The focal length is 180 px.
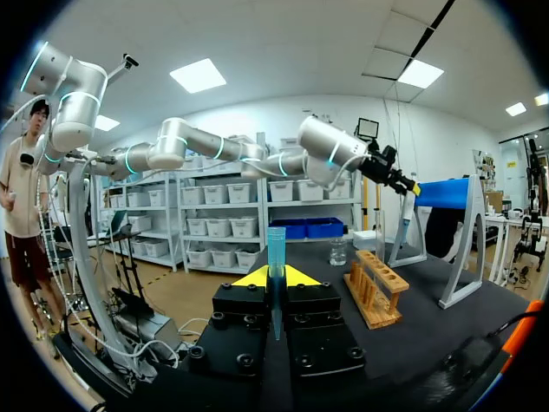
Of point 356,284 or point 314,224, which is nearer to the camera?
point 356,284

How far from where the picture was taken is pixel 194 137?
61.8 cm

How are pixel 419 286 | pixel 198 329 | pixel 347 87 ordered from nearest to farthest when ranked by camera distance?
pixel 419 286 → pixel 198 329 → pixel 347 87

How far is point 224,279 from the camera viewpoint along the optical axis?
2.15 metres

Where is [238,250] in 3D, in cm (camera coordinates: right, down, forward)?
(-48.0, 58.3, 233.7)

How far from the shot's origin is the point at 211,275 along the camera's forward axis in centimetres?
226.7

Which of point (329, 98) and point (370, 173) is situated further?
point (329, 98)

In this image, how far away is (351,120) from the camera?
95.16 inches

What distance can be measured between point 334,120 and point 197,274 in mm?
3000

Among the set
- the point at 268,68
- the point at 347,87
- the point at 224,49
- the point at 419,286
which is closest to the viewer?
the point at 419,286

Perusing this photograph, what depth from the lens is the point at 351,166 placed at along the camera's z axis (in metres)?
0.44

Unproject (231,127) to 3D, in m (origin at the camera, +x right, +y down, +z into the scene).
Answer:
(-0.699, -1.259, 2.686)

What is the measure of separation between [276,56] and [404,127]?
231.0cm

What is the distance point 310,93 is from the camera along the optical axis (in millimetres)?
2444

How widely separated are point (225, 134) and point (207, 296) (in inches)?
92.20

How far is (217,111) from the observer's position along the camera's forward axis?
271.5 cm

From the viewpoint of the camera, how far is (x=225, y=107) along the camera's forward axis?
8.828 feet

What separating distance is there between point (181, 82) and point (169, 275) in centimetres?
266.7

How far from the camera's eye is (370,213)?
2378 mm

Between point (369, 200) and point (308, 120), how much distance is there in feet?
7.56

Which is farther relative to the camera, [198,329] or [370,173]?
[198,329]

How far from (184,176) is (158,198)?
551 millimetres

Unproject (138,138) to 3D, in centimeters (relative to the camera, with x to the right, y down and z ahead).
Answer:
(-294.9, -142.7, 294.1)
